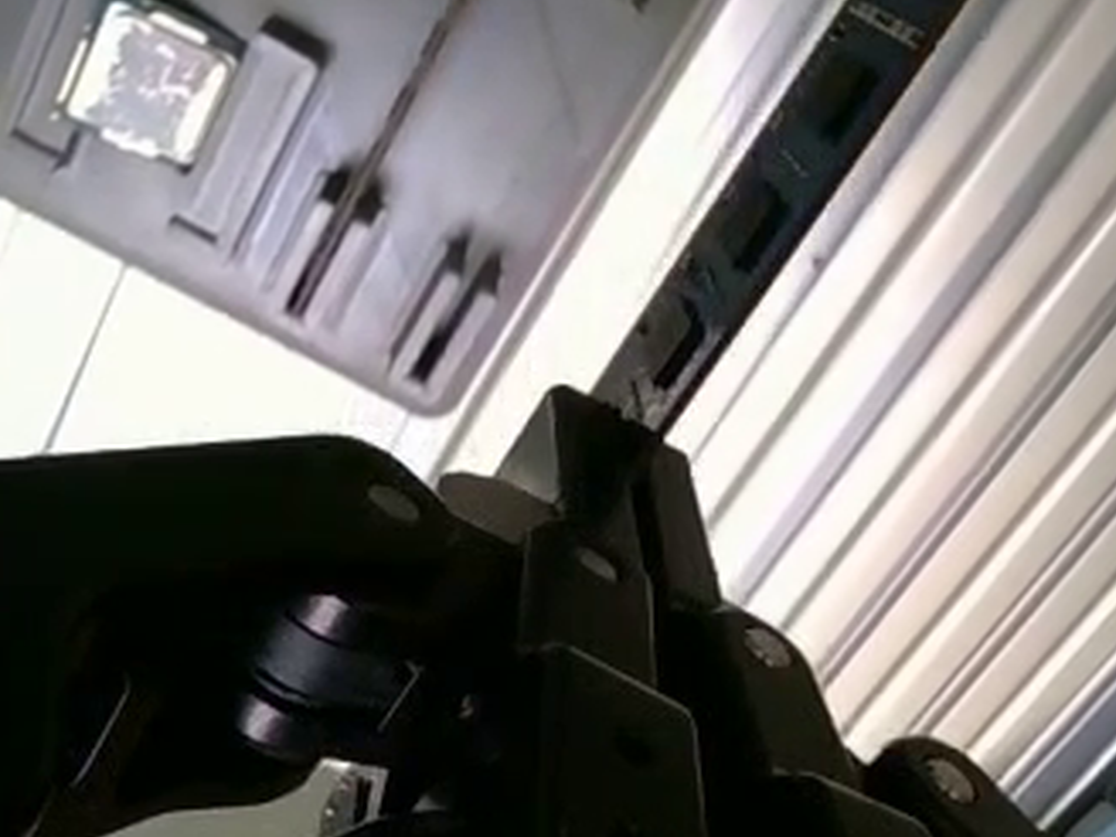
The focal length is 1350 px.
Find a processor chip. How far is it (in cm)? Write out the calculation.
Location: (151, 73)
Endpoints: (84, 48), (211, 112)
Span in pixels = sqrt((211 - 84)^2 + (112 - 48)^2) = 142 px
True span ≈ 3.3 cm
Distance = focal length * true span / span in pixels = 1350 * 3.3 / 142 = 31.4 cm
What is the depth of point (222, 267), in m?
0.354
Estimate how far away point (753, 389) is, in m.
0.382
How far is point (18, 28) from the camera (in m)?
0.328
